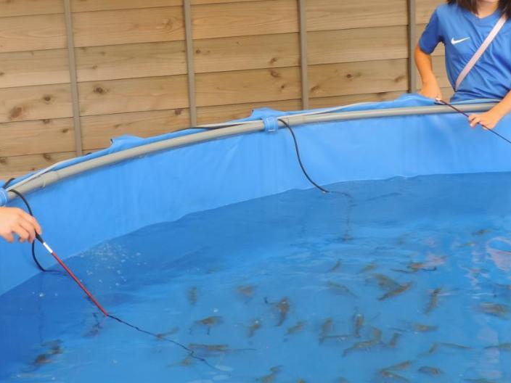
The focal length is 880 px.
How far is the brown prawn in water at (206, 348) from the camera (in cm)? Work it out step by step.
Endpoints: (188, 347), (229, 347)
True span ≈ 11.9 cm
Span in pixels = 229 - 188 = 41 px
Distance from the camera = focal length · true span / span in pixels = 880 · 11.9 / 41 = 255.4 cm
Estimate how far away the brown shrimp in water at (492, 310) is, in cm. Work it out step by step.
Endpoints: (479, 307), (507, 311)
True span ≈ 8.9 cm
Span in pixels = √((507 - 479)² + (311 - 307)²) = 28 px
Distance from the camera = focal length · true span / span in pixels = 880 · 8.9 / 28 = 279.7 cm
